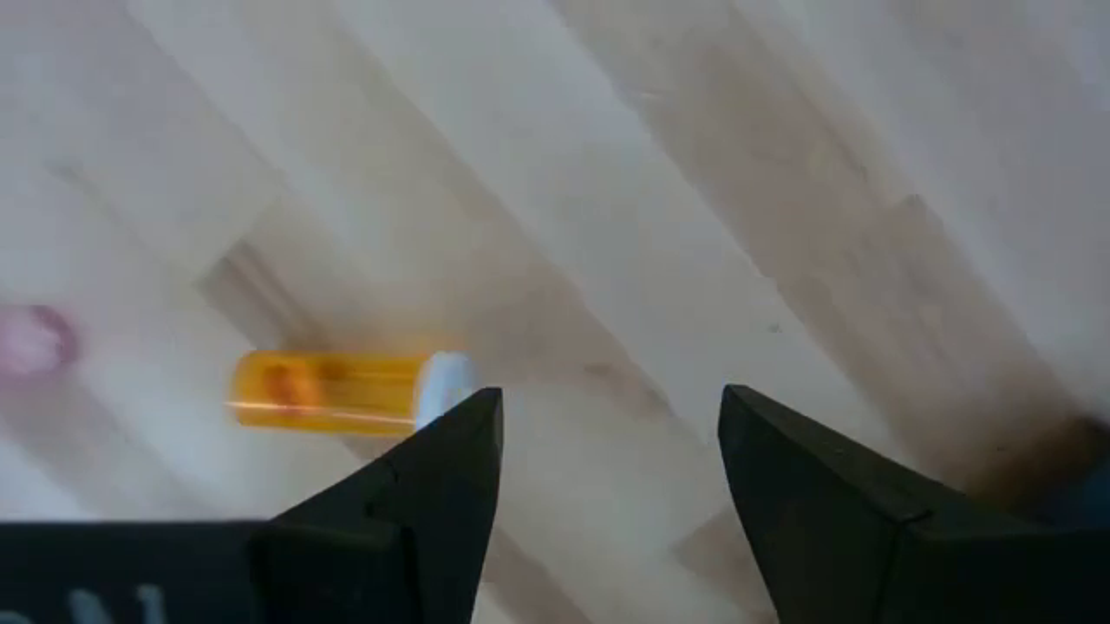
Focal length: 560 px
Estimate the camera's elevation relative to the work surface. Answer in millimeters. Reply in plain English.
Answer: It's 157 mm up.
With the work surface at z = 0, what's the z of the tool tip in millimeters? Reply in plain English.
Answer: I'd estimate 55 mm.
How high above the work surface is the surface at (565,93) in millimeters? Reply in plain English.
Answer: Its height is 0 mm.
